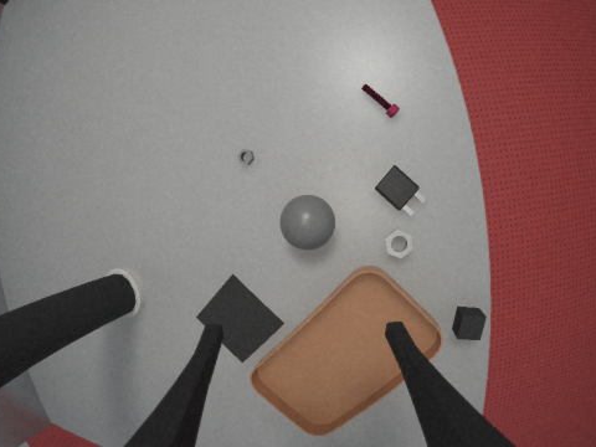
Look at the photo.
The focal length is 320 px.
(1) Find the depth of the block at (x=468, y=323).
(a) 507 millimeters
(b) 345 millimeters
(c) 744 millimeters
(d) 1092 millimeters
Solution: b
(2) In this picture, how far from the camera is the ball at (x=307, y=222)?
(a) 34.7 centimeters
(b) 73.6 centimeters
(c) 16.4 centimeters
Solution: a
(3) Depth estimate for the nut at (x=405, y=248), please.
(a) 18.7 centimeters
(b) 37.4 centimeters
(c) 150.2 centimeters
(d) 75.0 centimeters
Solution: b
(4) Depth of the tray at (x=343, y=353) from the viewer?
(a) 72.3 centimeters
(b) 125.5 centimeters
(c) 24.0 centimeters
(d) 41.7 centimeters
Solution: d
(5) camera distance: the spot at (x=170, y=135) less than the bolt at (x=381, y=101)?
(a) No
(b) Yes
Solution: a
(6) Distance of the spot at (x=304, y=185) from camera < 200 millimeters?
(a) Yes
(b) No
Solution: b
